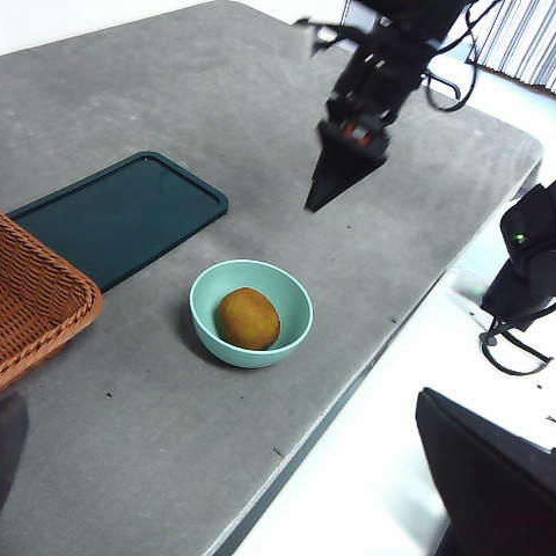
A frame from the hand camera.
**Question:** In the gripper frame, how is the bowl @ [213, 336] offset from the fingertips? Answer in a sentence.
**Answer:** Move the gripper 1.1 cm to the left, 14.8 cm down and 32.9 cm forward.

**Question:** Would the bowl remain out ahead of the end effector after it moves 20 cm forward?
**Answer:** yep

